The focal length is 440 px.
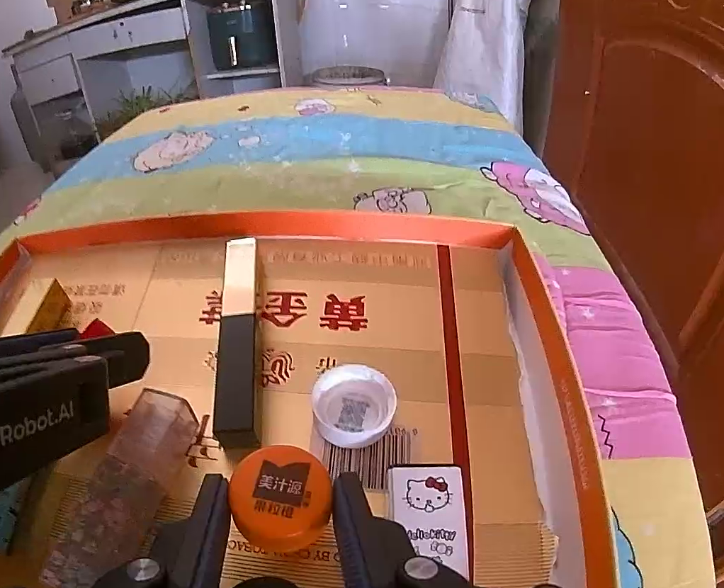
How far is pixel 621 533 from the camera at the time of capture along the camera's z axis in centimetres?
12.5

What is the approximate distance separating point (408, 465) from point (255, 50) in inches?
66.20

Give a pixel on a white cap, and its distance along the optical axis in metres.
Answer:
(351, 407), 0.149 metres

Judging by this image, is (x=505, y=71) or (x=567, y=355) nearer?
(x=567, y=355)

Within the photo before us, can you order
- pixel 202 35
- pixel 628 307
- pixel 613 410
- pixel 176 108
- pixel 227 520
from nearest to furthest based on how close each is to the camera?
1. pixel 227 520
2. pixel 613 410
3. pixel 628 307
4. pixel 176 108
5. pixel 202 35

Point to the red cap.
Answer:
[98, 330]

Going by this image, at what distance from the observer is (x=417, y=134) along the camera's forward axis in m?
0.396

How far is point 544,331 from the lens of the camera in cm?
16.8

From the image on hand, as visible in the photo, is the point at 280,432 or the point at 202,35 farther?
the point at 202,35

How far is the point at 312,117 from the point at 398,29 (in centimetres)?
160.4

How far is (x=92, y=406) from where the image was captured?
0.080 meters

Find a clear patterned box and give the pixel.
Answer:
[123, 481]

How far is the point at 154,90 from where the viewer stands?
5.173 feet

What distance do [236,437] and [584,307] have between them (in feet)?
0.623

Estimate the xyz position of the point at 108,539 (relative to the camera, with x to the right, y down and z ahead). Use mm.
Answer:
(-73, 71, 96)

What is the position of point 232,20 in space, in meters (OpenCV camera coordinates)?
(-0.419, -1.055, 1.355)

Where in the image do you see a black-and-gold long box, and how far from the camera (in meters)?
(237, 345), 0.159 meters

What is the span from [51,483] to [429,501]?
0.464 ft

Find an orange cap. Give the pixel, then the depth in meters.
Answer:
(282, 511), 0.102 meters

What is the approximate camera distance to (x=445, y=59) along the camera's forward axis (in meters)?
1.277

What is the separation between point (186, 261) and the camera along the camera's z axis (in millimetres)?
212

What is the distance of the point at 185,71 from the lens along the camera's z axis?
158.4 centimetres

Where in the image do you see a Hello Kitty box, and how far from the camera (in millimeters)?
(429,511), 119 millimeters
